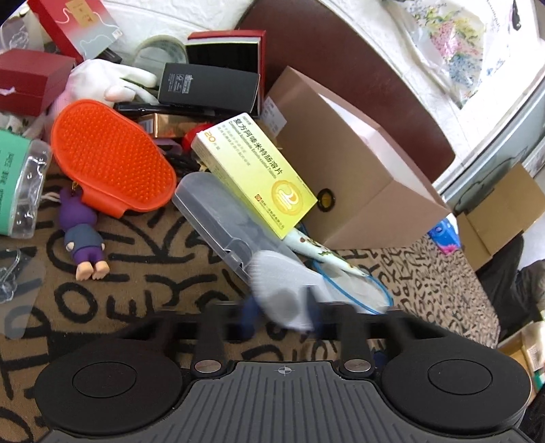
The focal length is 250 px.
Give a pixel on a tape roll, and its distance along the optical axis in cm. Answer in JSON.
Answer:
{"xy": [160, 51], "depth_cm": 25.5}

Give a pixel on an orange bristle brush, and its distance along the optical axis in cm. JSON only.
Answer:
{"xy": [112, 160], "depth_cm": 14.5}

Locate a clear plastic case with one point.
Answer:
(211, 218)

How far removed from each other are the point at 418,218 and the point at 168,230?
329mm

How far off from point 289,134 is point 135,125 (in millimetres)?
205

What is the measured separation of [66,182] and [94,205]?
0.127ft

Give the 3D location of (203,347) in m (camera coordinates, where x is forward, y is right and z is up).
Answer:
(0.070, -0.024, -0.035)

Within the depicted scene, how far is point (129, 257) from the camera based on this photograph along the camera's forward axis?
154 mm

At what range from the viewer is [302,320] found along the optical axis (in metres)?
0.138

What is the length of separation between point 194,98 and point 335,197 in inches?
7.15

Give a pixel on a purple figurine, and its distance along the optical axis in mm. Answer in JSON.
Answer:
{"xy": [81, 238], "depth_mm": 121}

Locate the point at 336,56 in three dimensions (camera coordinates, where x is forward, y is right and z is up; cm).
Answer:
(37.0, 9.6, 31.2)

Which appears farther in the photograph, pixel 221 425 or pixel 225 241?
pixel 225 241

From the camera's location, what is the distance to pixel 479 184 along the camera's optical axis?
1.183 m

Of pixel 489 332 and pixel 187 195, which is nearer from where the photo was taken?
pixel 187 195

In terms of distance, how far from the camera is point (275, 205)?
22.7 centimetres

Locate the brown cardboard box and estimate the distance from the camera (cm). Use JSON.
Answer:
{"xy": [357, 170], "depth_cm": 24.7}

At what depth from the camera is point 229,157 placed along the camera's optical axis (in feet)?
0.698

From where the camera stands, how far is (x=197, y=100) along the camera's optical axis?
22.2 cm

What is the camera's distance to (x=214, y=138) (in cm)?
20.9

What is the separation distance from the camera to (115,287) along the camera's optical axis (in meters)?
0.135

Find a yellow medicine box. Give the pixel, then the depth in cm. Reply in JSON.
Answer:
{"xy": [255, 170], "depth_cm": 22.5}

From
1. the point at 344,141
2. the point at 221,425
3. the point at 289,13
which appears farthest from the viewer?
the point at 289,13
